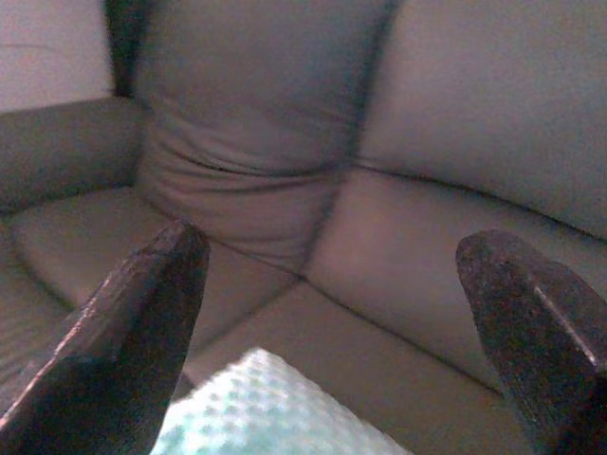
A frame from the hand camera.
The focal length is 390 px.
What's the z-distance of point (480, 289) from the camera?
I'd say 9.0 centimetres.
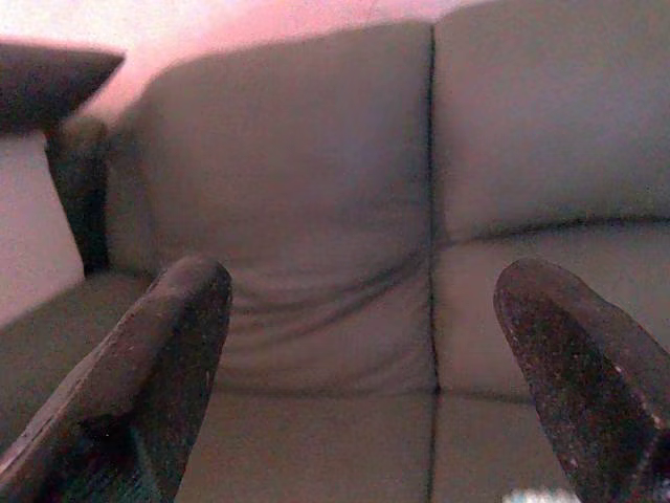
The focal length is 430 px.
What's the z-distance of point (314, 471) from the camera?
I'd say 54.2 centimetres.
